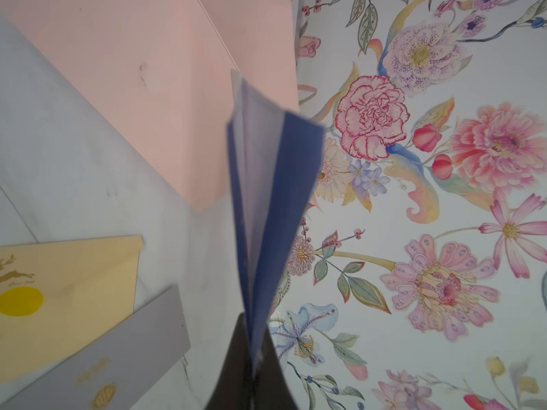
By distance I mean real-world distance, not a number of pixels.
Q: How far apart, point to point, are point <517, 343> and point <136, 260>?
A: 0.52 m
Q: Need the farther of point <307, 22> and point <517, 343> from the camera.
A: Point <307, 22>
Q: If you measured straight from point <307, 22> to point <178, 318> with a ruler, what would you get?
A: 0.63 m
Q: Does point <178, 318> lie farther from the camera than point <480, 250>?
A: No
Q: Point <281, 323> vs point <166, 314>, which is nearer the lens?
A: Point <166, 314>
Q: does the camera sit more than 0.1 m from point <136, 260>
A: Yes
